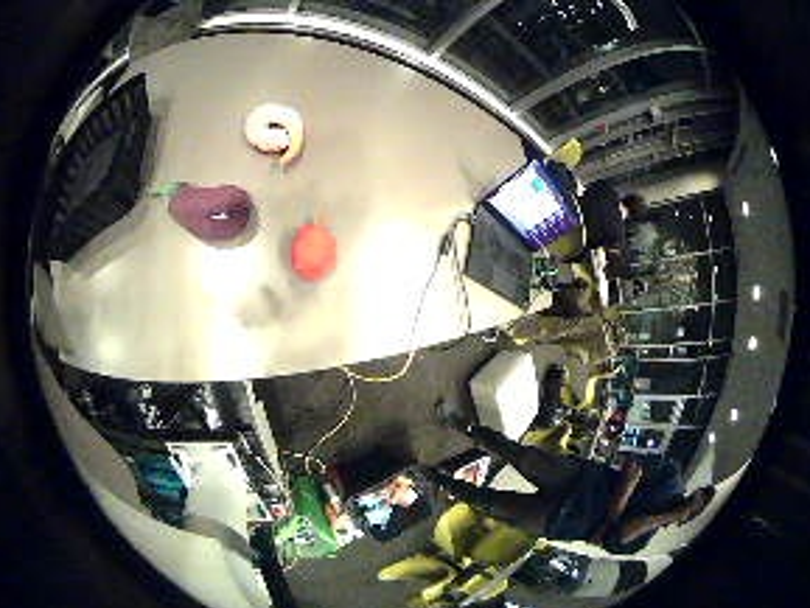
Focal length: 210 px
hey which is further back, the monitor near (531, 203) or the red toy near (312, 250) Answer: The monitor
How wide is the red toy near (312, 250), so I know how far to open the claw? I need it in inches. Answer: 2.7 inches
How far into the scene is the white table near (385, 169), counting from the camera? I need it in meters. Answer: 0.467 meters
